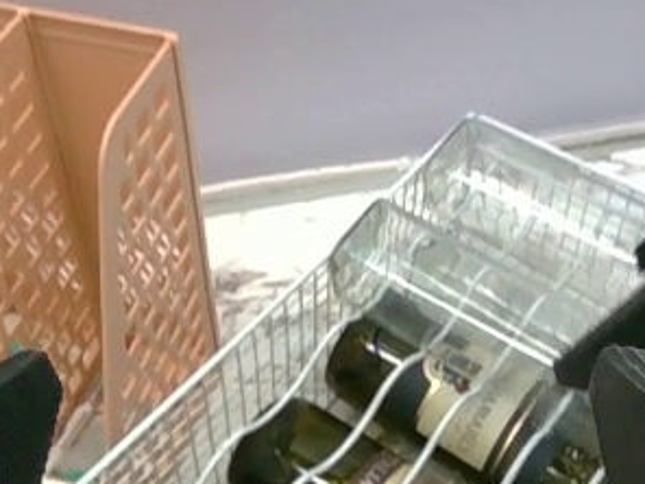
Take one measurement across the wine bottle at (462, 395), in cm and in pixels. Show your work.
Real size: about 16.8 cm
Opposite edges: (349, 324), (590, 477)
Size in pixels = sqrt((590 - 349)^2 + (477 - 324)^2) = 285 px
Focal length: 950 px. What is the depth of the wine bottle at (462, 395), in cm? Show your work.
Distance = focal length * real size / size in pixels = 950 * 16.8 / 285 = 56.0 cm
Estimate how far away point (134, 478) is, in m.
0.46
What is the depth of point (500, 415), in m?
0.54
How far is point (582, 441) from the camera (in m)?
0.53
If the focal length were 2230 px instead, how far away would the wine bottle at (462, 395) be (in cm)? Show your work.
Distance = focal length * real size / size in pixels = 2230 * 16.8 / 285 = 131.5 cm
